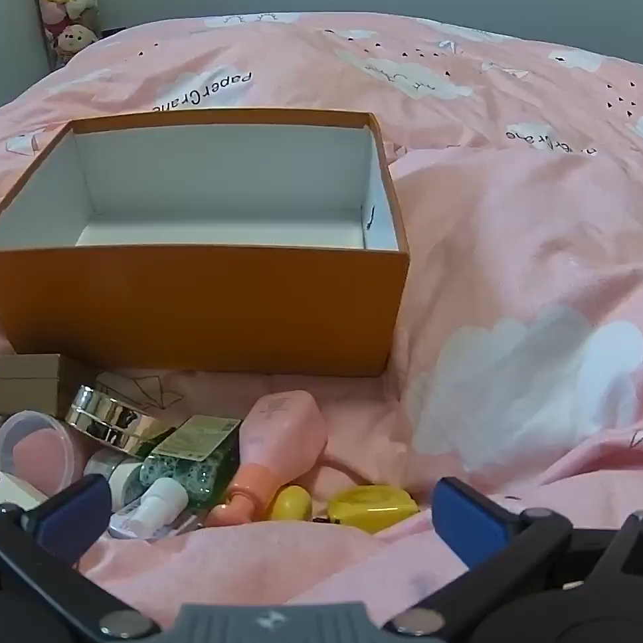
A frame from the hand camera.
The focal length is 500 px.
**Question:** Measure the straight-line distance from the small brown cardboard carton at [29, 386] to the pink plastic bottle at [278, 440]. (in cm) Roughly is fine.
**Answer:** 17

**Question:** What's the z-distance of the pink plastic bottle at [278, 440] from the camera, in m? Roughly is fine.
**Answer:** 0.29

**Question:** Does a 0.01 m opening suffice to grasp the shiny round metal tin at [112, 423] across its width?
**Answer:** no

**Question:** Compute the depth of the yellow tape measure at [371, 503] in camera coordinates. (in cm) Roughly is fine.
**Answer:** 28

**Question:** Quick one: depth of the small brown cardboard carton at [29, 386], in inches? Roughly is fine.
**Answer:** 12

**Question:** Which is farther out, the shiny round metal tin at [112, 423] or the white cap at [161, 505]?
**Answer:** shiny round metal tin

